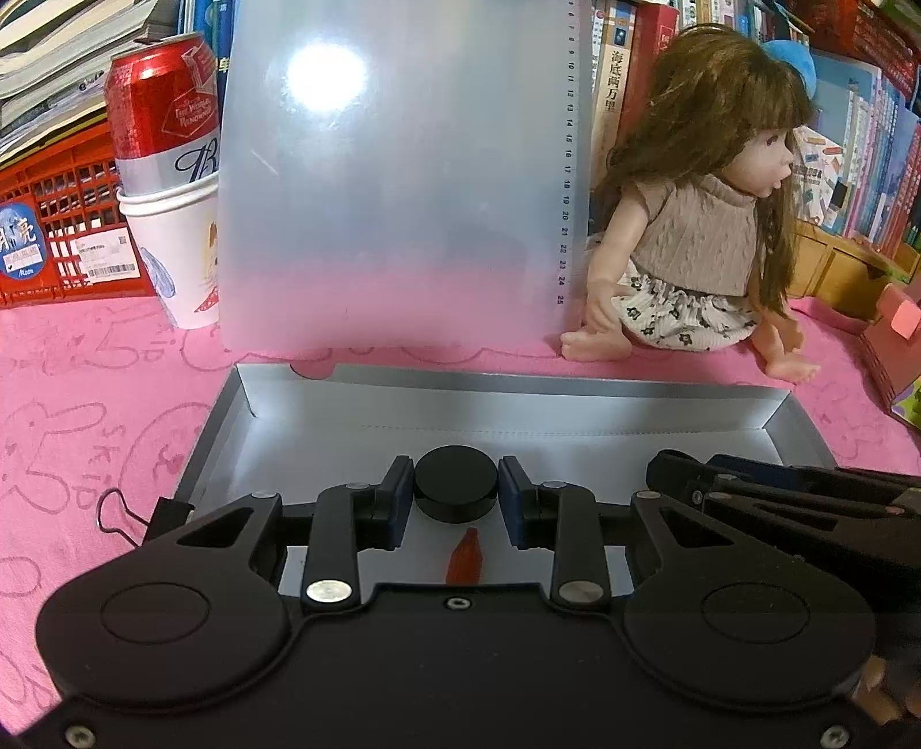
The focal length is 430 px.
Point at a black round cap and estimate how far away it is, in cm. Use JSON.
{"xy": [455, 481], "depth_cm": 15.7}
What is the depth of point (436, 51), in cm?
21.4
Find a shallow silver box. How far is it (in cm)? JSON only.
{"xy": [575, 392], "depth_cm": 19.6}
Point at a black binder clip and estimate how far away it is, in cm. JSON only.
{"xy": [124, 515], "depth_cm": 14.4}
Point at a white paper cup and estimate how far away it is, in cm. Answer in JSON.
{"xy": [175, 244], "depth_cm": 20.5}
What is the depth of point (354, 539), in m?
0.076
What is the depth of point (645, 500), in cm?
8.9
